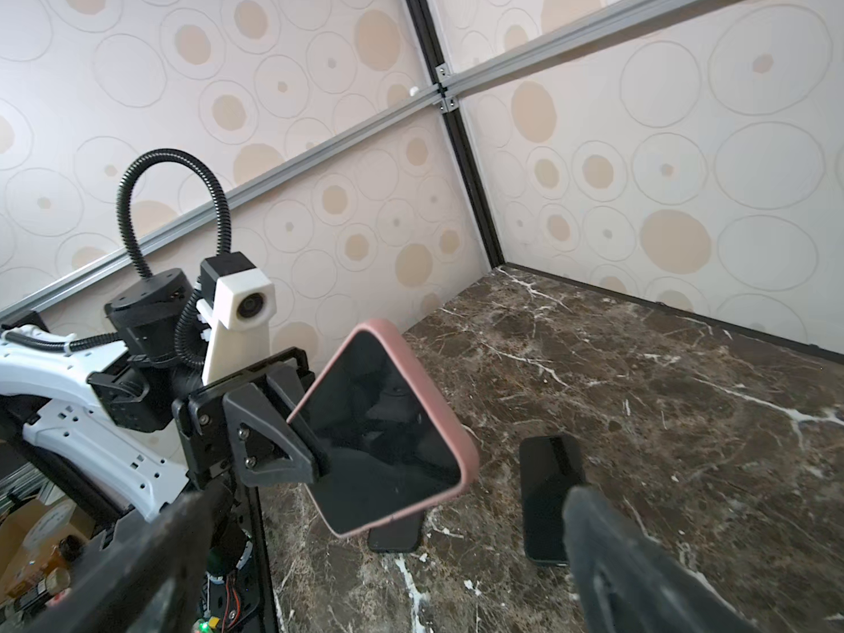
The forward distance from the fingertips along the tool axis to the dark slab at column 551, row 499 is 0.238 metres.
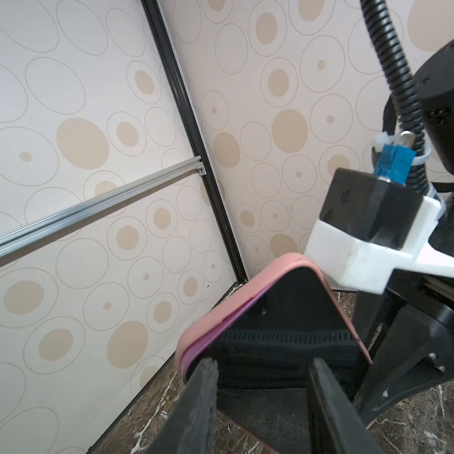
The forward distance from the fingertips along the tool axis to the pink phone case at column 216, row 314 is 0.021 metres.
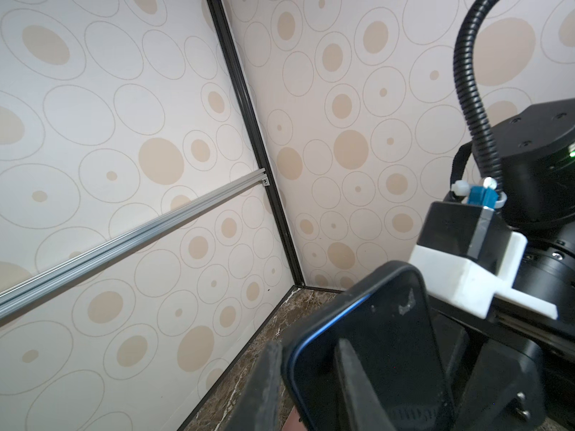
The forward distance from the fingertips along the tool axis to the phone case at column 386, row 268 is 0.027 metres.
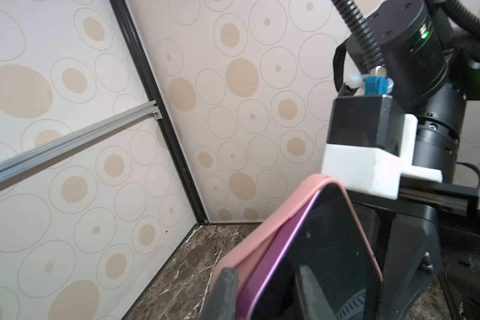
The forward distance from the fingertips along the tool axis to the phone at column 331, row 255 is 0.015 metres.
